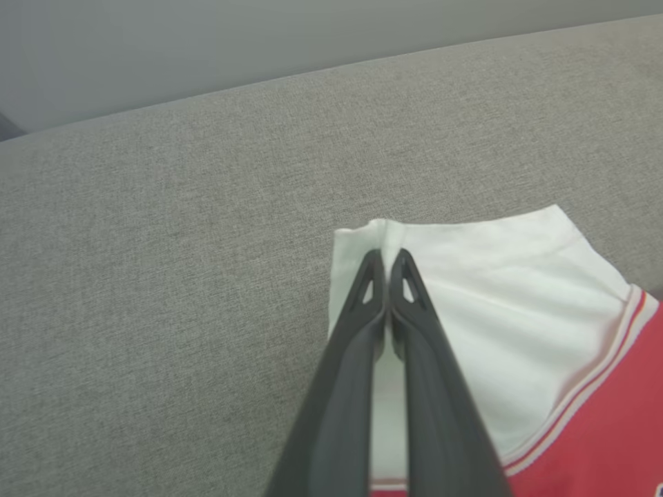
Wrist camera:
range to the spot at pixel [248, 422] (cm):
16.4
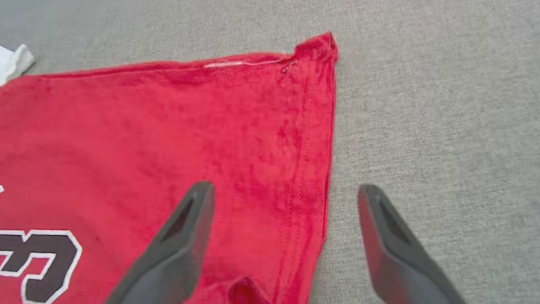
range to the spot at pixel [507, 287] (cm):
14.8
